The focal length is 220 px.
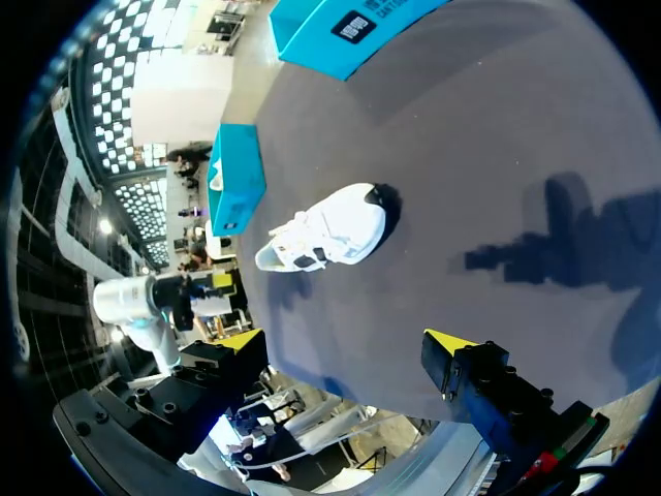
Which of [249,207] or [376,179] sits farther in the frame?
[249,207]

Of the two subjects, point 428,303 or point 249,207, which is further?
point 249,207

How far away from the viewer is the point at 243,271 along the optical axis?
971 mm

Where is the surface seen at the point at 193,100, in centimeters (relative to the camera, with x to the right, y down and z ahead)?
(-394.4, -399.2, 353.3)

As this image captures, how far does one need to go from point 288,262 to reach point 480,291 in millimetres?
306

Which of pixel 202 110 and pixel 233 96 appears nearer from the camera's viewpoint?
pixel 233 96

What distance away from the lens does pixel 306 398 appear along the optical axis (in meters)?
2.849

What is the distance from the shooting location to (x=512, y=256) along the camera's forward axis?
18.9 centimetres

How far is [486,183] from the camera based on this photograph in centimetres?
19.8

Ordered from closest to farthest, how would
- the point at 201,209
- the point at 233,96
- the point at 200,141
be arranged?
the point at 233,96, the point at 200,141, the point at 201,209

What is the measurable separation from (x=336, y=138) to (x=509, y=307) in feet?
1.264

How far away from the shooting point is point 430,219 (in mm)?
263

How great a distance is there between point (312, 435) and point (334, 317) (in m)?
1.593

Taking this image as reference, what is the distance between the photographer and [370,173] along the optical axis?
1.057ft

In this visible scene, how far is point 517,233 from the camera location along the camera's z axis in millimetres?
180

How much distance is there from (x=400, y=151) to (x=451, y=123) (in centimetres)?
8.7

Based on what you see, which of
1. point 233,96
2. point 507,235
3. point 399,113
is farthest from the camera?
point 233,96

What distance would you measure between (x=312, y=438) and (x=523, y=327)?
6.003 feet

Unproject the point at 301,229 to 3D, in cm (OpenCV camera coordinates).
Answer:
(-6.9, -3.8, 33.6)

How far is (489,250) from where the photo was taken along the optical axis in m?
0.210

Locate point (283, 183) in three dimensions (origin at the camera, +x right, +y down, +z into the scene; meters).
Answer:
(-0.162, -0.185, 0.534)

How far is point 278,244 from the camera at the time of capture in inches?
14.57

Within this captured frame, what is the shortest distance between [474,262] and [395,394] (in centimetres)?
29.7
